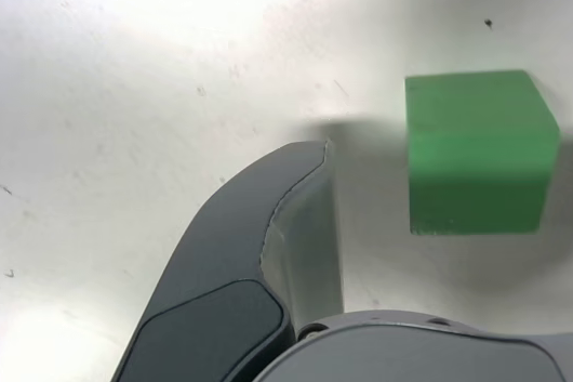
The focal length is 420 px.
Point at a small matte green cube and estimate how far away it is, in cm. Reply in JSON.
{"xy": [477, 152], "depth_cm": 11.8}
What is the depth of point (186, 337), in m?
0.067
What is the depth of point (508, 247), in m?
0.194
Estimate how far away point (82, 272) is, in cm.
24.5
